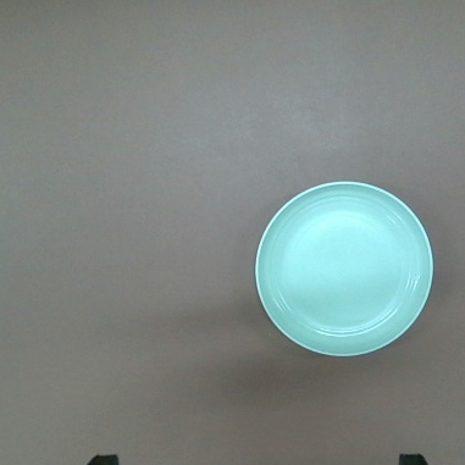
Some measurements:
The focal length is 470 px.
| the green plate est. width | 8 inches |
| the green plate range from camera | 22 inches |
